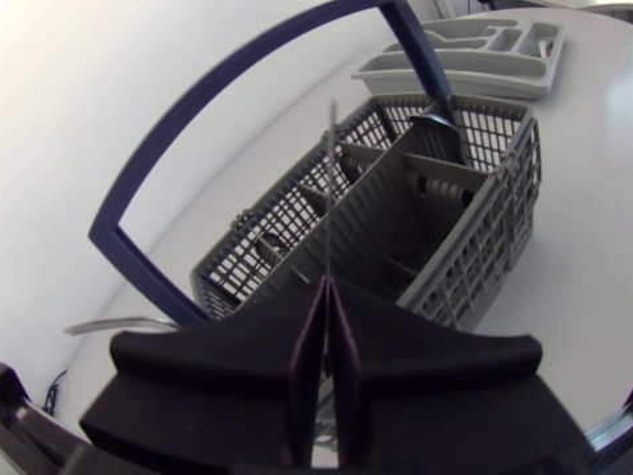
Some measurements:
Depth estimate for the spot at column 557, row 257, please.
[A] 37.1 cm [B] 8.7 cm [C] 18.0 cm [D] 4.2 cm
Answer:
C
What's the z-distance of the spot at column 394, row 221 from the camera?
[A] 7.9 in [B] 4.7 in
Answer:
A
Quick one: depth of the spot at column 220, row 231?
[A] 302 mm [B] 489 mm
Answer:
B
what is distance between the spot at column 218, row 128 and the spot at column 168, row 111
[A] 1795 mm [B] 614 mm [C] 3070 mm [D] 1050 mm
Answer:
B
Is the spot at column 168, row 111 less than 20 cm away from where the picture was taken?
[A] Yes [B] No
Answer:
A
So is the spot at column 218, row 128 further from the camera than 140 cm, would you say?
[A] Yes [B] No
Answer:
B
